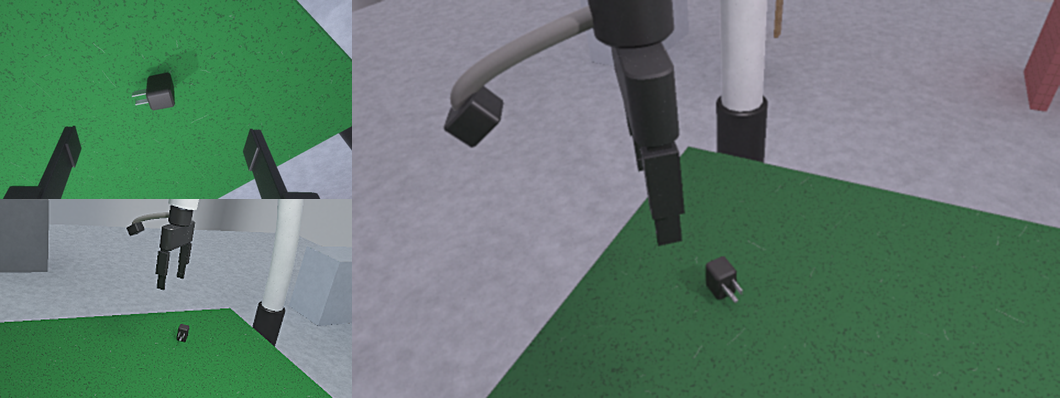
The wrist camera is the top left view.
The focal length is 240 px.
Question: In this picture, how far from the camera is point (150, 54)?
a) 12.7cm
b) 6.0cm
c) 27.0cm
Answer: c

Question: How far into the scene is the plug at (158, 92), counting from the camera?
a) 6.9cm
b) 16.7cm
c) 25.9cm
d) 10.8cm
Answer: c

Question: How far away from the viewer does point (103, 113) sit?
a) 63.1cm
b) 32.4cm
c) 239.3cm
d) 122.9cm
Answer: b

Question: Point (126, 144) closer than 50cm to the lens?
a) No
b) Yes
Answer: b

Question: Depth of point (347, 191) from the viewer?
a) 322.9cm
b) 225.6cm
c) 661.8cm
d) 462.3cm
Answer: b

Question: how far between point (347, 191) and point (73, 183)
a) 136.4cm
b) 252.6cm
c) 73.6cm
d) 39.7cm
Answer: b

